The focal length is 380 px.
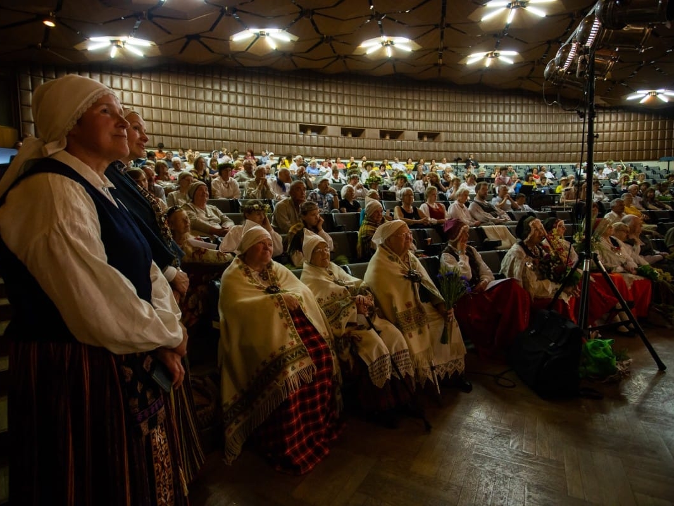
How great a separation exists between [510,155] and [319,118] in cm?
851

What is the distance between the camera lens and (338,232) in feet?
14.6

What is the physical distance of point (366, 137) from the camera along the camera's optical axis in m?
14.9

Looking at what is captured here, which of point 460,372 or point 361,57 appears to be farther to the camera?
point 361,57

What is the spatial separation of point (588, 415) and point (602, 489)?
728mm

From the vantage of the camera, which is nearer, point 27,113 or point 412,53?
point 27,113

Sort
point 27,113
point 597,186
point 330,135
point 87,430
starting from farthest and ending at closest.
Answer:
1. point 330,135
2. point 27,113
3. point 597,186
4. point 87,430

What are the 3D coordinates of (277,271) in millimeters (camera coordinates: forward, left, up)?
(2323, 374, -115)

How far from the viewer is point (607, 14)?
2.29m

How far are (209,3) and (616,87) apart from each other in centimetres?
1444

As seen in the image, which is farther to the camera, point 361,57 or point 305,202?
point 361,57

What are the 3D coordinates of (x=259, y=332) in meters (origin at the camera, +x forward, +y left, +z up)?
(1.99, 0.42, -0.42)

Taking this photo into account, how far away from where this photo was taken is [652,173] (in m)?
14.3

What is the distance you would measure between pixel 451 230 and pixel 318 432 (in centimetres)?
230

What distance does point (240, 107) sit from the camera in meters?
12.8

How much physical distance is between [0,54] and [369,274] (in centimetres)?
1182

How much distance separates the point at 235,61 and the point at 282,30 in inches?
111

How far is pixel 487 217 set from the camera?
5926 millimetres

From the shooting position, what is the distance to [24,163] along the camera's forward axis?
0.84 m

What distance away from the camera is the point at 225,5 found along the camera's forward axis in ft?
26.6

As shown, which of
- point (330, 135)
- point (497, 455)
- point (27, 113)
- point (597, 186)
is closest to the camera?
point (497, 455)

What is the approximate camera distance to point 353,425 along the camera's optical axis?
2.27 m

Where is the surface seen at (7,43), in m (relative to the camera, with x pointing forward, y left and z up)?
(8.39, 7.67, 4.87)
